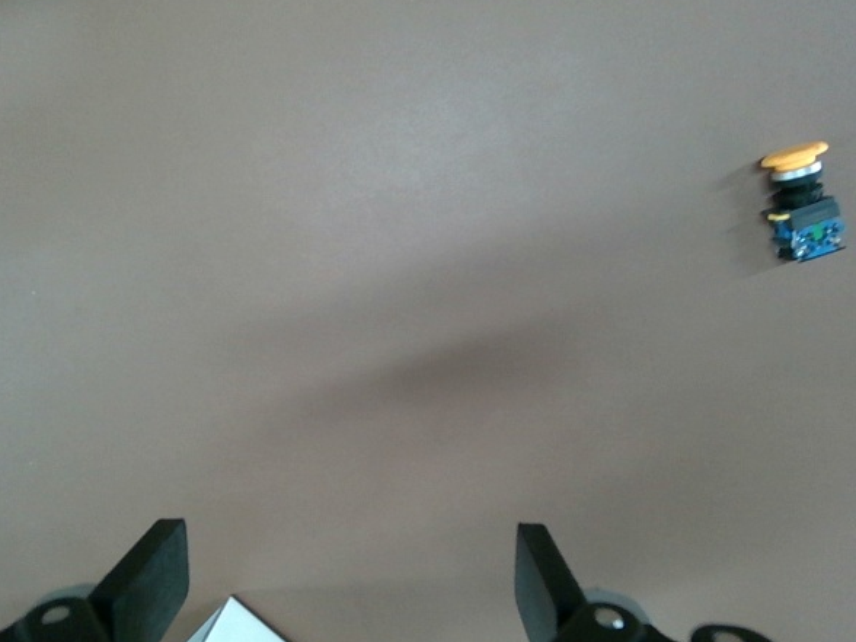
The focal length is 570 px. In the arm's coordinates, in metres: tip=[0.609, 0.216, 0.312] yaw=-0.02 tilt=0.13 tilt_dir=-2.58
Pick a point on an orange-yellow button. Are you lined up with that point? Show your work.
Orange-yellow button: at (802, 207)
Going straight down, the gripper lands at: (416, 334)
Gap right in the image ≈ 0.279 m
Gap up in the image ≈ 0.101 m
Image right, in the arm's axes = (cos(yaw), sin(yaw)) = (cos(-0.02), sin(-0.02)) = (1.000, -0.020)
Image up, in the arm's axes = (-sin(yaw), cos(yaw)) = (0.020, 1.000)
Move = gap right × image right + gap up × image up = 0.279 × (1.000, -0.020) + 0.101 × (0.020, 1.000) = (0.281, 0.095) m
New position = tip + move = (0.609, 0.216) + (0.281, 0.095) = (0.890, 0.311) m
Length of the move = √(0.281² + 0.095²) = 0.297 m
Lined up (within 0.02 m)? 0.297 ≥ 0.02, so no
